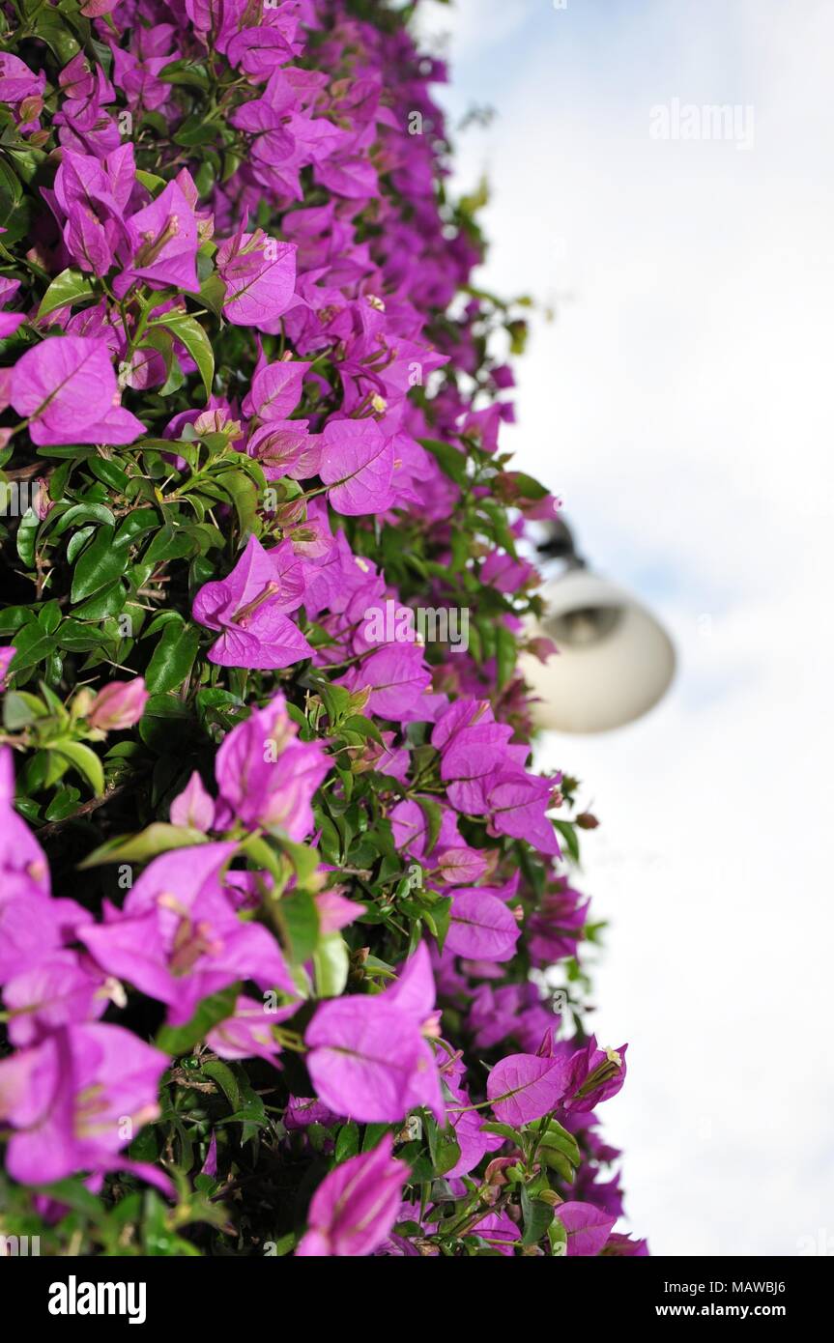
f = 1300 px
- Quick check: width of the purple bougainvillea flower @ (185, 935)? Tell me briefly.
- Around 52 mm, I'd say.
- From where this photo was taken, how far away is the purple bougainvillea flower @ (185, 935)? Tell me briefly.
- Roughly 377 mm.
